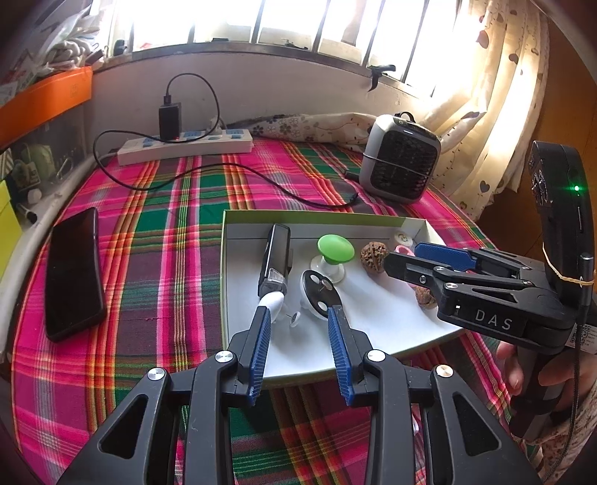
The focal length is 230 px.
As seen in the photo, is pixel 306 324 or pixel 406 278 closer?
pixel 406 278

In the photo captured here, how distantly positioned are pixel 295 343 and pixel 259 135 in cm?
44.1

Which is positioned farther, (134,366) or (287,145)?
(287,145)

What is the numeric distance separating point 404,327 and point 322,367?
0.285 feet

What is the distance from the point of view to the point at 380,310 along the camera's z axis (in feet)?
0.635

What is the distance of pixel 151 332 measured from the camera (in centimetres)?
14.0

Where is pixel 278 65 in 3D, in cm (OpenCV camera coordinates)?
(-4.4, -40.8, 37.6)

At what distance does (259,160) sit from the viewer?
1.191ft

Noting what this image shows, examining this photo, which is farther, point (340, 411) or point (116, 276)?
point (116, 276)

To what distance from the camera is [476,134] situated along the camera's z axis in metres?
0.526

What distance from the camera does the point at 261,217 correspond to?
210 millimetres

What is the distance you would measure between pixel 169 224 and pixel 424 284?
0.242 meters

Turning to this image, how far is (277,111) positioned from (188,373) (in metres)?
0.531

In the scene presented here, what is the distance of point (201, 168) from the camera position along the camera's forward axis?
1.038 feet

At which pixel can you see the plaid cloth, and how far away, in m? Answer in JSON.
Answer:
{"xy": [164, 261], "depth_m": 0.187}

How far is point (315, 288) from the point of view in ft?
0.565

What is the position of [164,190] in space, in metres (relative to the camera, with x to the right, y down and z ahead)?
(-0.178, -0.084, 0.260)

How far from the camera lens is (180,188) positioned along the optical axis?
0.271 meters
